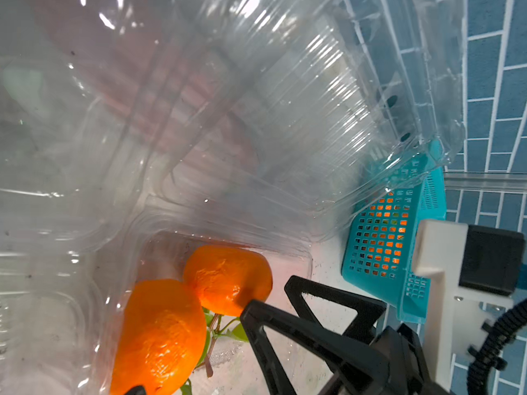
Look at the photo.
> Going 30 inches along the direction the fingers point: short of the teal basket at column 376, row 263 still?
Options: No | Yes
No
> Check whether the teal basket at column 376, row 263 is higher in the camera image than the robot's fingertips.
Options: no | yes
yes
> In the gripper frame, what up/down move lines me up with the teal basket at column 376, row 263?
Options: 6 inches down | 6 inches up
6 inches down
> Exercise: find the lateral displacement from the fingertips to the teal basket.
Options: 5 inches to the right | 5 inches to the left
5 inches to the right
